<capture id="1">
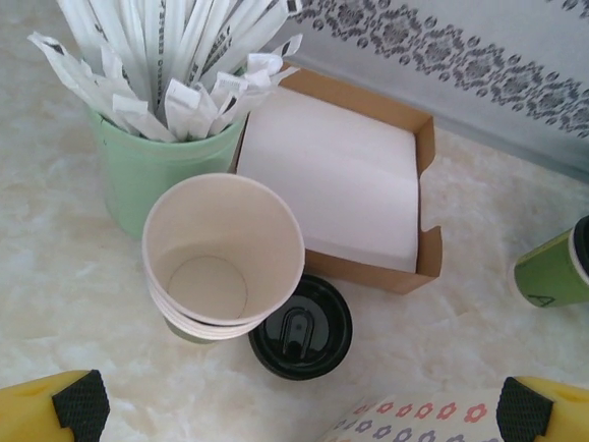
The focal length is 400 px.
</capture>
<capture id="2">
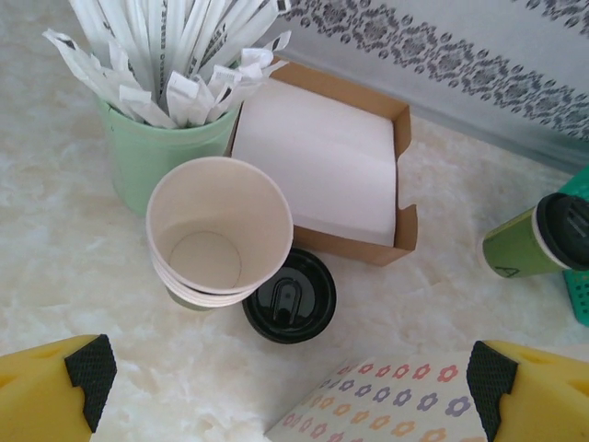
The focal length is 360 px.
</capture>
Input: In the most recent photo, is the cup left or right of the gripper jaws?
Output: right
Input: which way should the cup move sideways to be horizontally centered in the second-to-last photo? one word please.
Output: left
